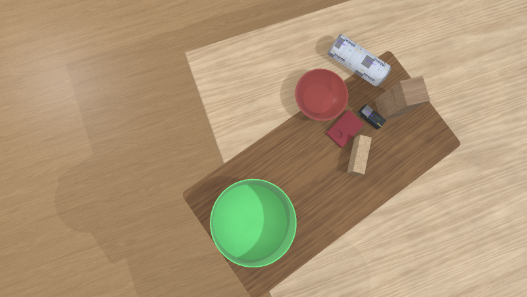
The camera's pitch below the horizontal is 80°.
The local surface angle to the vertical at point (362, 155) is 90°.
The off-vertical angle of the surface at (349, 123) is 90°.
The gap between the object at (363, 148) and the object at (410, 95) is 59mm.
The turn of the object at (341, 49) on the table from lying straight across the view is 34°.
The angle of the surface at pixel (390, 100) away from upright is 0°.
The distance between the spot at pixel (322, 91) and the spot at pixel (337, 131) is 94mm.
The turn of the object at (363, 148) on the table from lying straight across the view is 76°.
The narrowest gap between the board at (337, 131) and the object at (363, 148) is 6mm.
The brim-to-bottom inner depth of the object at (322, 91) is 33mm.
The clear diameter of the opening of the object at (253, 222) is 159mm.
